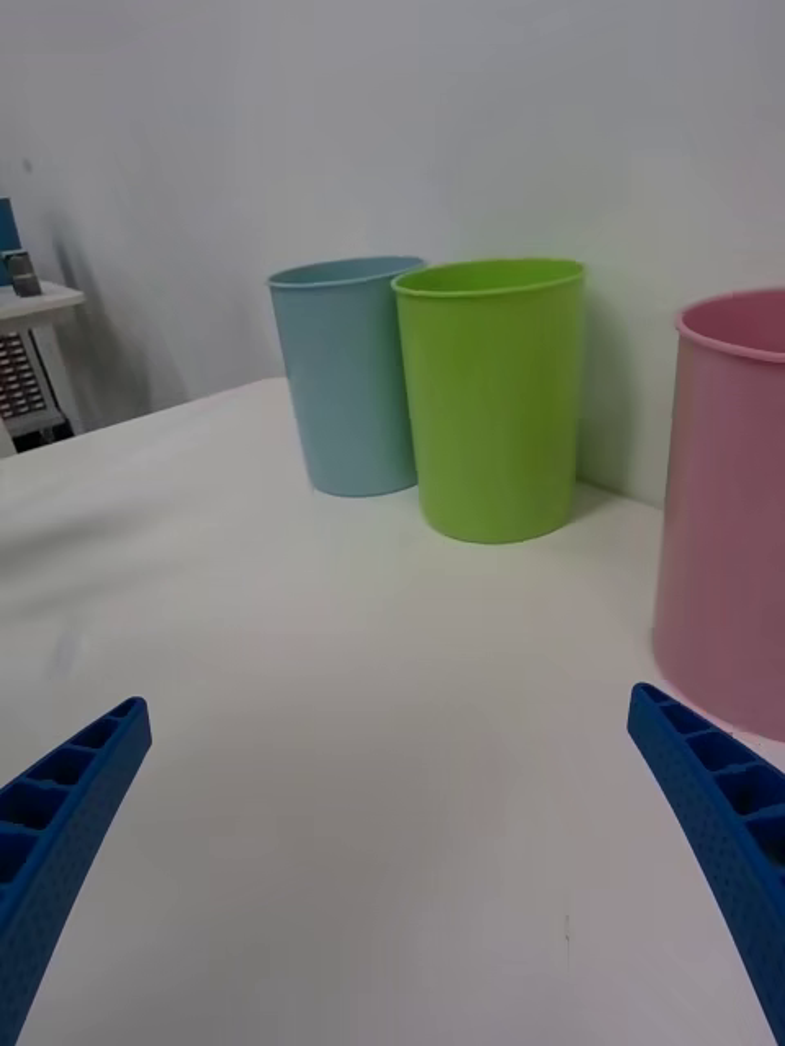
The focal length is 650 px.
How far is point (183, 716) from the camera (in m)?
0.432
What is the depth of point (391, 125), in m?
0.688
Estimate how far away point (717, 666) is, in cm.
37.1
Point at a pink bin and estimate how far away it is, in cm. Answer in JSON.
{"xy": [720, 600], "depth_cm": 35.2}
